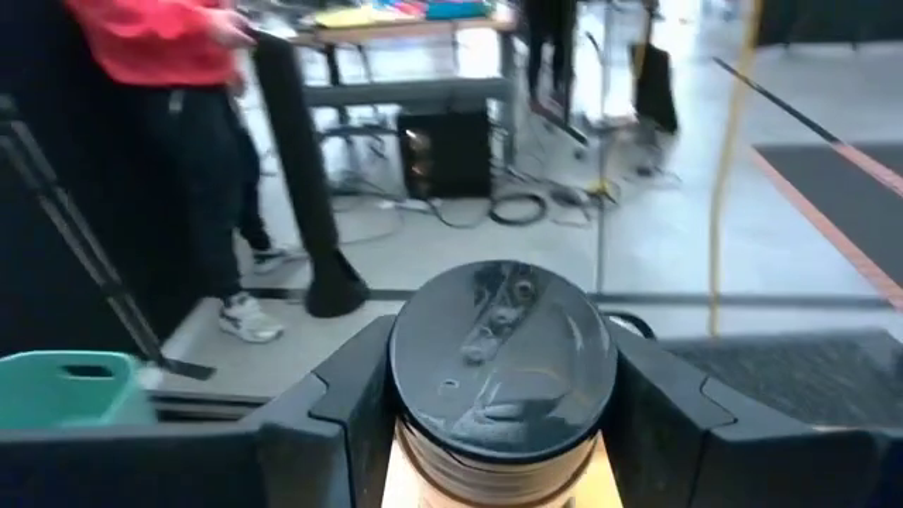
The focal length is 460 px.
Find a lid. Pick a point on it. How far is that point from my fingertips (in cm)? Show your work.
Where the fingertips would meet: pixel (497, 334), depth ≈ 10.9 cm
Lid: pixel (502, 353), depth ≈ 8.5 cm
Forward = object depth − fingertip depth = 8.5 − 10.9 = -2.4 cm
Right of the fingertips ≈ -0.1 cm
Down from the fingertips ≈ -0.1 cm
Straight-line distance = √(forward² + right² + down²) = √((-2.4)² + (-0.1)² + (-0.1)²) = 2.4 cm
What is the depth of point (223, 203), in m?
1.619
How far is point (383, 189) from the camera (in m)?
2.692
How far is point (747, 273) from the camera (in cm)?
179.8
